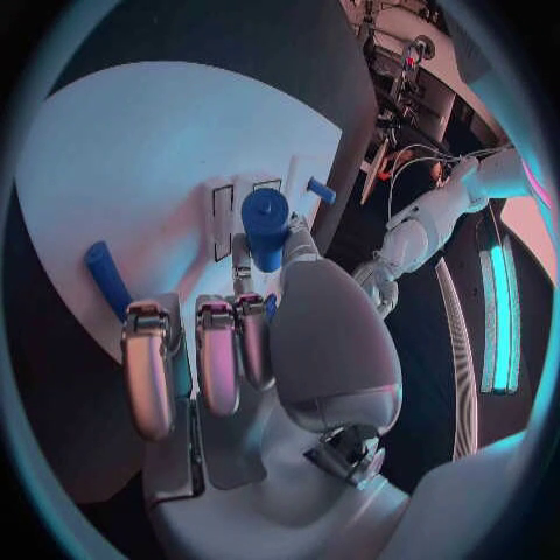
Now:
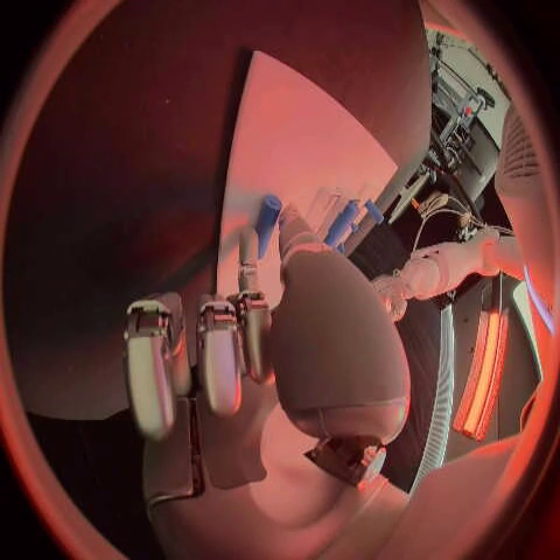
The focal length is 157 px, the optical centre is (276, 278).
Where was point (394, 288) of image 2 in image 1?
[379, 273]
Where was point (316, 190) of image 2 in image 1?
[190, 193]
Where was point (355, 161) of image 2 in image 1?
[249, 127]
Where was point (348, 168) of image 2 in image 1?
[240, 141]
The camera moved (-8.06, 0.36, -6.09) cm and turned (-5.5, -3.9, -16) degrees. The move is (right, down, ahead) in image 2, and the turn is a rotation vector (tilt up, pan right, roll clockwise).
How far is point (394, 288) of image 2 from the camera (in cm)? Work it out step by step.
In image 1: (379, 273)
Lens distortion: too large to triangulate
Depth by eye ~ 37.4 cm
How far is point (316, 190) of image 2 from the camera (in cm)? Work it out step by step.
In image 1: (190, 193)
Lens distortion: too large to triangulate
Depth by eye ~ 15.4 cm
